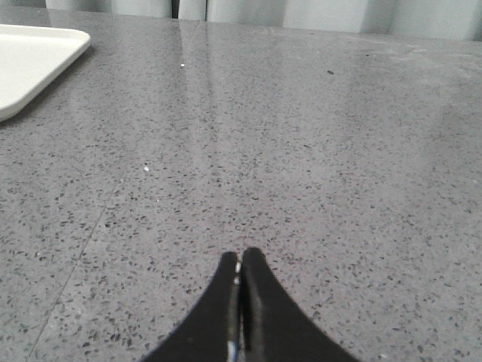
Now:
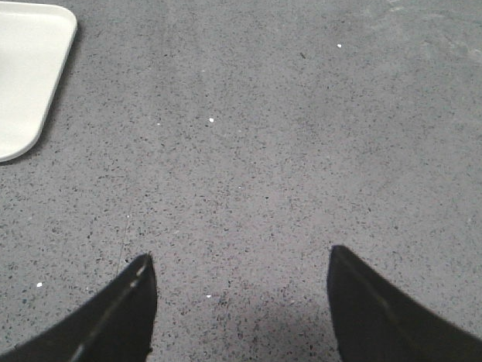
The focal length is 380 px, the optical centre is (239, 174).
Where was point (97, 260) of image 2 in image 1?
[63, 223]
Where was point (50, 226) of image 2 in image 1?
[6, 187]
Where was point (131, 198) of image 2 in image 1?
[125, 165]
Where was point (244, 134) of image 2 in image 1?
[272, 120]
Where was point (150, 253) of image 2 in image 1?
[144, 218]
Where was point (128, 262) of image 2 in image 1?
[108, 227]
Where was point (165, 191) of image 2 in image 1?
[171, 160]
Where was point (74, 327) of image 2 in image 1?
on the gripper
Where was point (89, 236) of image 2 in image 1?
[57, 198]
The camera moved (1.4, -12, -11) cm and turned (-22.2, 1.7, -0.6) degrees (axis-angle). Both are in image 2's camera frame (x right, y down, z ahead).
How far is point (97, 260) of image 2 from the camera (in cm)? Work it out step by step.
In image 1: (63, 223)
Lens distortion: small
Corrected for the turn = (63, 223) rotated by (22.2, -1.7, 0.6) degrees = (44, 71)
Parallax in y = 71 − 260 = -189 px
Pixels from centre = 71 − 174 = -103 px
Depth = (focal length × move down − pixels from centre × move ahead) / parallax = (380 × (-12) − (-103) × (-11)) / (-189) = (-4560 − 1133) / (-189) = -5693 / (-189) = 30.1 cm
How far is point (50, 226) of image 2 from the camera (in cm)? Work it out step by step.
In image 1: (6, 187)
Lens distortion: small
Corrected for the turn = (6, 187) rotated by (22.2, -1.7, 0.6) degrees = (-26, 30)
Parallax in y = 30 − 226 = -196 px
Pixels from centre = 30 − 174 = -144 px
Depth = (focal length × move down − pixels from centre × move ahead) / parallax = (380 × (-12) − (-144) × (-11)) / (-196) = (-4560 − 1584) / (-196) = -6144 / (-196) = 31.3 cm
